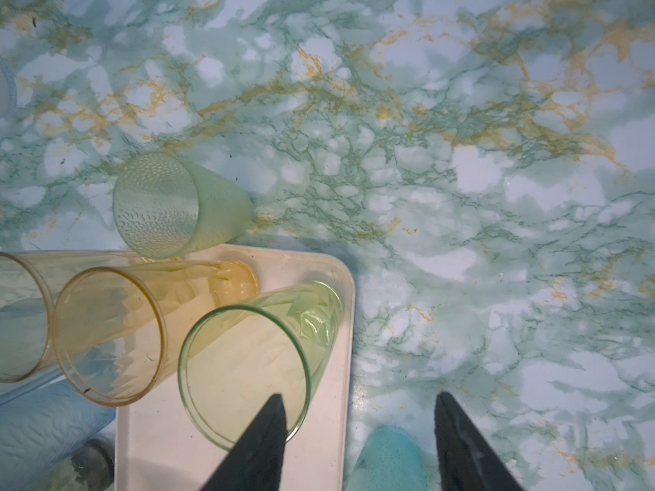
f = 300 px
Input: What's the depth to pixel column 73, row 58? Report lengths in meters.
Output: 0.357
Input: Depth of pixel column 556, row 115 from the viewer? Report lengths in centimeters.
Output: 25.2
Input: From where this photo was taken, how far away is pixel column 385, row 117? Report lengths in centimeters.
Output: 28.5
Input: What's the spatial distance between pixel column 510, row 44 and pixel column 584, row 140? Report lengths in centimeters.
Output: 10.5
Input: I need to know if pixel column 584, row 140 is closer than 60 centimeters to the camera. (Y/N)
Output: Y
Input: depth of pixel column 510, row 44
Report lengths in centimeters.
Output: 25.7
